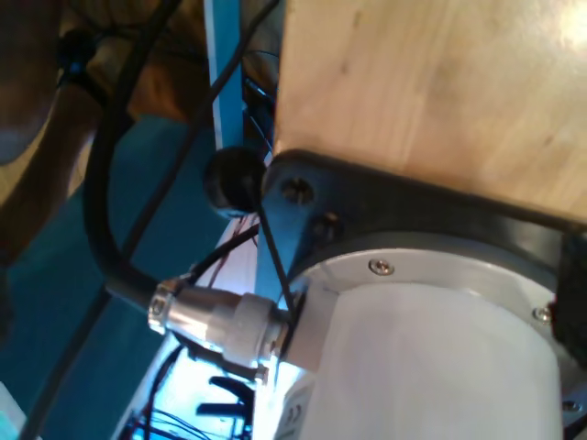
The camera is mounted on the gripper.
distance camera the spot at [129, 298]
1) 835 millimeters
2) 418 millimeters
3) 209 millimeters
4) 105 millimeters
3
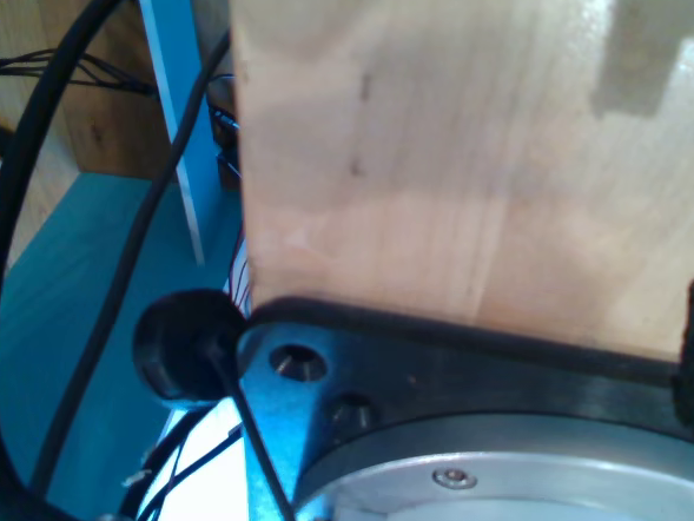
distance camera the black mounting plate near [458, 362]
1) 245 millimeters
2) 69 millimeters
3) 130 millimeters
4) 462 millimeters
3
